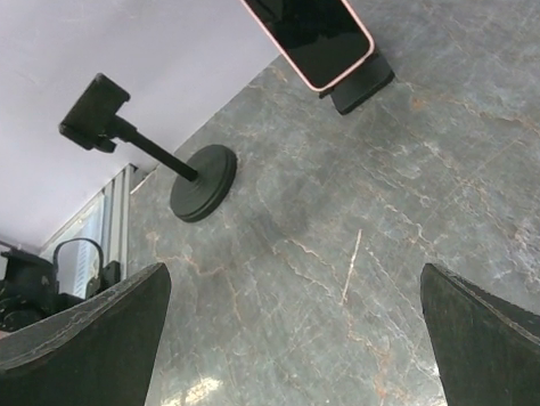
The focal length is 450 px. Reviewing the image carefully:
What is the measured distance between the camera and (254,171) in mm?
543

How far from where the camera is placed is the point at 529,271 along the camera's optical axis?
0.279 metres

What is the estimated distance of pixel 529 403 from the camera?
0.252 feet

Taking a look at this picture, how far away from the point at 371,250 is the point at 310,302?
7.2cm

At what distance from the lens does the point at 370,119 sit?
0.449 meters

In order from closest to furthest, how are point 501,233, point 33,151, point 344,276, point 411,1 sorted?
1. point 501,233
2. point 344,276
3. point 411,1
4. point 33,151

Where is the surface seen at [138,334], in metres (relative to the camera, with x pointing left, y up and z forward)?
(0.036, -0.036, 0.124)

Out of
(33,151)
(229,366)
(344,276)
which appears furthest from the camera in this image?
(33,151)

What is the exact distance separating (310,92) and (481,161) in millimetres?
254

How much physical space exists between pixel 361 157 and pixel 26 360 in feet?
1.263

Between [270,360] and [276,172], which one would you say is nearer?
[270,360]

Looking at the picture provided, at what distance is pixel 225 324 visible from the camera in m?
0.450

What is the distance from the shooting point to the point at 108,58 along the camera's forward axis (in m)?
0.673

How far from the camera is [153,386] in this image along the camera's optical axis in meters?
0.481

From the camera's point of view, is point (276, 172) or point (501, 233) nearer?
point (501, 233)

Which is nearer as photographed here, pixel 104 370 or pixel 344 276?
pixel 104 370

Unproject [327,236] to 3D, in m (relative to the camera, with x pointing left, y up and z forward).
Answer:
(-0.054, -0.032, 0.414)

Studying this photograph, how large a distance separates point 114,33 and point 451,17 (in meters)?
0.458

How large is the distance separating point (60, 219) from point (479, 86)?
769 mm

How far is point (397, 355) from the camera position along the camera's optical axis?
0.314m

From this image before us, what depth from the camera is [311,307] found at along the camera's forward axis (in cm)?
38.7

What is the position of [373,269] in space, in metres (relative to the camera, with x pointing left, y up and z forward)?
(-0.085, -0.055, 0.362)

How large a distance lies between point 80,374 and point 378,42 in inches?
19.20
